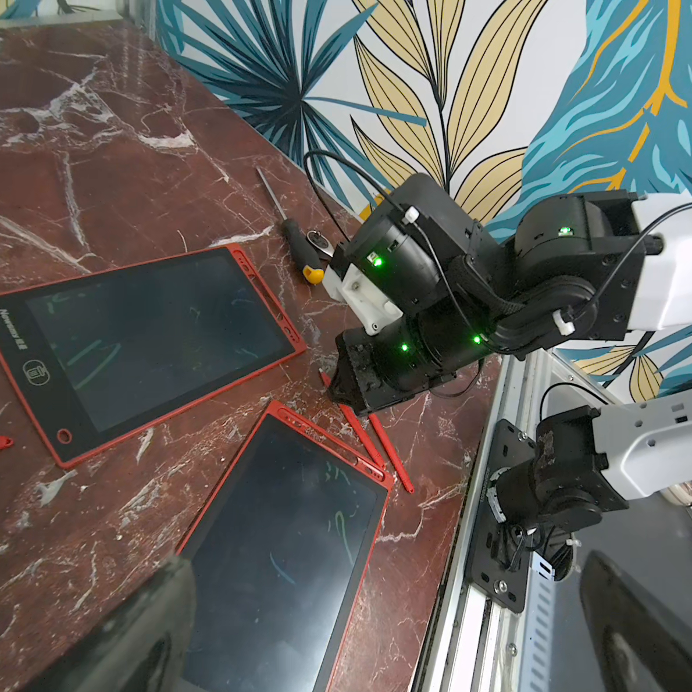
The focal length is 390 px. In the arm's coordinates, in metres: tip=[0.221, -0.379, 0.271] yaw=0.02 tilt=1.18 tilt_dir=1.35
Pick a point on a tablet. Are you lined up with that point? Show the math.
Tablet: at (118, 345)
Where the gripper would land if it went straight down: (205, 631)
Gap right in the image ≈ -0.119 m
Gap up in the image ≈ 0.185 m
Image right, in the arm's axes = (cos(yaw), sin(yaw)) = (cos(0.02), sin(0.02)) = (1.000, 0.020)
Image up, in the arm's axes = (-sin(yaw), cos(yaw)) = (-0.020, 1.000)
Move = gap right · image right + gap up · image up = -0.119 · (1.000, 0.020) + 0.185 · (-0.020, 1.000) = (-0.123, 0.183) m
New position = tip + move = (0.221, -0.379) + (-0.123, 0.183) = (0.098, -0.196) m
Length of the move = √((-0.123)² + 0.183²) = 0.220 m
Lined up (within 0.02 m)? 0.220 ≥ 0.02, so no
